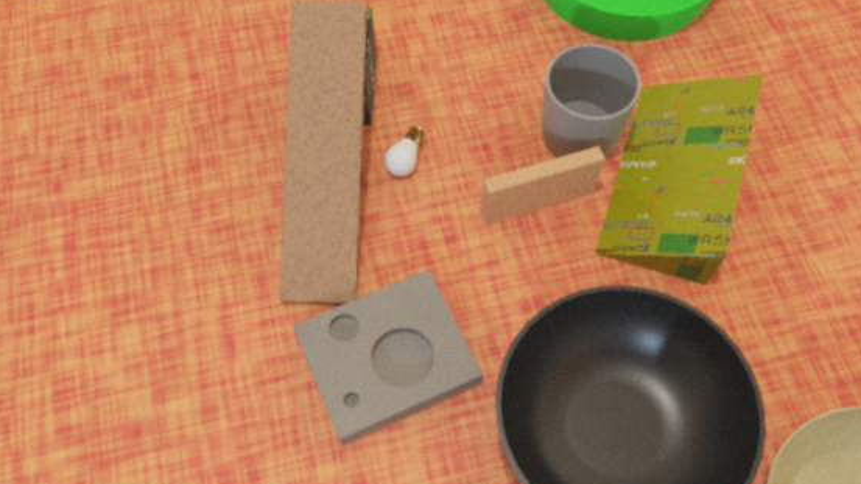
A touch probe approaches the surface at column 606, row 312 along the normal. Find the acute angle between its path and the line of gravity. 62°
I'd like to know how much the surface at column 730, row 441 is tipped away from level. 57°
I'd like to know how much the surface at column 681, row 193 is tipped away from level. 29°
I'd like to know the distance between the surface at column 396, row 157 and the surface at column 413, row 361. 14cm
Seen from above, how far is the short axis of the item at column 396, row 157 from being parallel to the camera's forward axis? 64°
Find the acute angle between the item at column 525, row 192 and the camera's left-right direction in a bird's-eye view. 18°
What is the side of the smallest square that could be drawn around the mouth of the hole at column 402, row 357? 4cm
